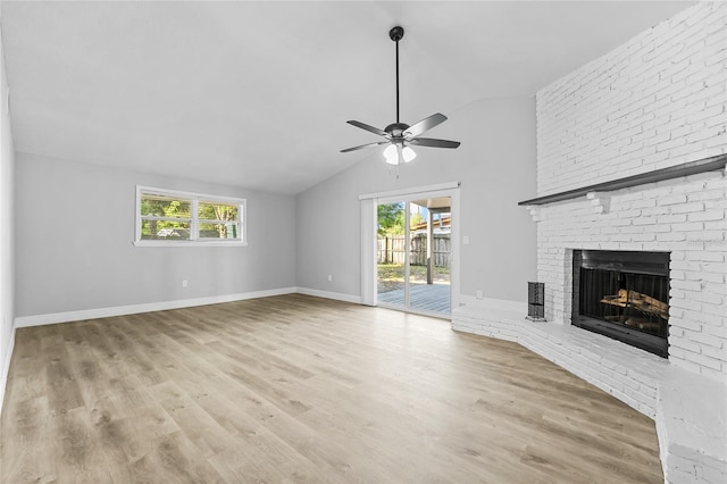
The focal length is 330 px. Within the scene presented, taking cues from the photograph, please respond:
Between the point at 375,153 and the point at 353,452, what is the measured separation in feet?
16.6

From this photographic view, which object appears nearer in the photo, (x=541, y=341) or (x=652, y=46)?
(x=652, y=46)

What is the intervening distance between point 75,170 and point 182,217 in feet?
5.24

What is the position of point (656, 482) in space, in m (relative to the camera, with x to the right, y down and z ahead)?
(1.44, 1.18, 1.63)

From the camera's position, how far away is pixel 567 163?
3.65 meters

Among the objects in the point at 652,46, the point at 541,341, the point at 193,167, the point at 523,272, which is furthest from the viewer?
the point at 193,167

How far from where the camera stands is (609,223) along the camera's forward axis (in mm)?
3119

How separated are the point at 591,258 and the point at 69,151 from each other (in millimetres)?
6718

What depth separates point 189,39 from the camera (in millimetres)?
2973

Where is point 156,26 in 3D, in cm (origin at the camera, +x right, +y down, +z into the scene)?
(-175, -182, 280)

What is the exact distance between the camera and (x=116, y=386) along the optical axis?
106 inches

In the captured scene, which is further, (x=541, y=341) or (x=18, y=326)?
(x=18, y=326)

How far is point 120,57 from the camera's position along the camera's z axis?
304cm

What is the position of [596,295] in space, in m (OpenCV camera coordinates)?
(2.44, 0.56, 3.46)

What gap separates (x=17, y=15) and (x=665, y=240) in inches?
209

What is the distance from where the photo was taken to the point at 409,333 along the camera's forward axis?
4.27 m

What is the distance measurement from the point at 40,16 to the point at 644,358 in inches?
215

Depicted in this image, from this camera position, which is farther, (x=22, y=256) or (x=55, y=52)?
(x=22, y=256)

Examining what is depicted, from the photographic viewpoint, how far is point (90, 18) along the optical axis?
263 cm

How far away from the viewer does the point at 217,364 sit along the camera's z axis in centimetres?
321

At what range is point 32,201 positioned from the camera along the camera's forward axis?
4.54 m

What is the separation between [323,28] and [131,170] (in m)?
4.17

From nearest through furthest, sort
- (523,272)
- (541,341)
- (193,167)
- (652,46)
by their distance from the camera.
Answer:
(652,46), (541,341), (523,272), (193,167)
